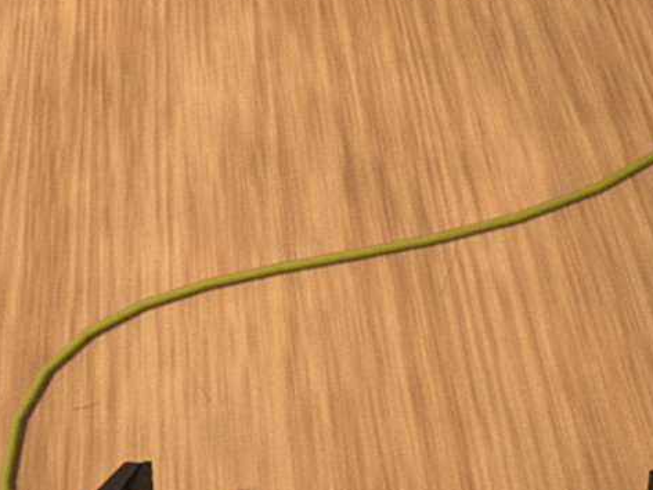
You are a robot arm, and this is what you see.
What's the camera's distance to the point at (560, 180)? -> ~212 millimeters
Guess how far the point at (20, 67) is from the lens. -> ~248 millimeters
Quick one: depth of the point at (455, 75)? -> ~232 millimeters
I'd like the distance from the camera to the point at (188, 230). -> ~215 millimeters
